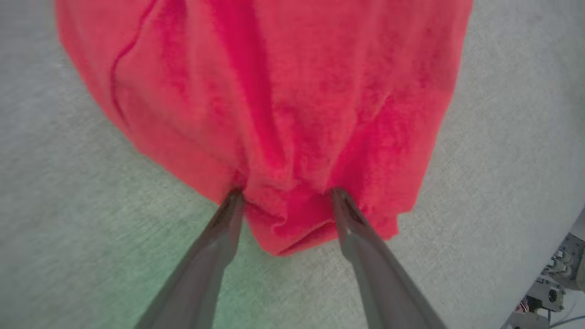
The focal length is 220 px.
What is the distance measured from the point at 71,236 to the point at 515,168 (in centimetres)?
28.0

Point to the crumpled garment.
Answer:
[284, 114]

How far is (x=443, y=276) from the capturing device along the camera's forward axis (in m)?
0.14

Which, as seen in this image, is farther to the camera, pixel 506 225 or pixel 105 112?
pixel 506 225

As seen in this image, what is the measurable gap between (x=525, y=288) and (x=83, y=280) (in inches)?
11.01

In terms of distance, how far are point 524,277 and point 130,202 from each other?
264 millimetres

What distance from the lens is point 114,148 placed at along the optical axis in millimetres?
111

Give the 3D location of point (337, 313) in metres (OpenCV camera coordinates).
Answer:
(0.025, 0.086, 0.122)

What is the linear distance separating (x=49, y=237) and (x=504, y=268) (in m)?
0.27

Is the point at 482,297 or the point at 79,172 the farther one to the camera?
the point at 482,297

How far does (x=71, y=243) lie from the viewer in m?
0.10

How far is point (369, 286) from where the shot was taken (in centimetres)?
6.4

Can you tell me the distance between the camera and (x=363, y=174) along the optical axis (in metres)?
0.11

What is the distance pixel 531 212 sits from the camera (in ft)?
0.53

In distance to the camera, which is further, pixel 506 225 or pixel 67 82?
pixel 506 225

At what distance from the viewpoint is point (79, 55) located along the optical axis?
92mm

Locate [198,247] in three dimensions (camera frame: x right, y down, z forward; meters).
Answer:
(-0.029, 0.028, 0.070)

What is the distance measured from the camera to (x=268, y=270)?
11.6cm
